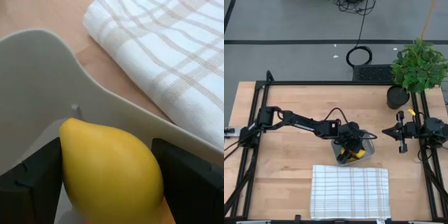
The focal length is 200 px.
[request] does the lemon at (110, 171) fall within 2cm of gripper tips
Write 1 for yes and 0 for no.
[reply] 0
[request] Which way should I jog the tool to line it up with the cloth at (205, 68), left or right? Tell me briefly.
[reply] My answer: right.
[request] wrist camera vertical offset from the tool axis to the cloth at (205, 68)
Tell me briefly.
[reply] Jog 3.7cm up.
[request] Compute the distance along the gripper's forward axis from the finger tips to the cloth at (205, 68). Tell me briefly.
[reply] 4.6cm along the approach axis.
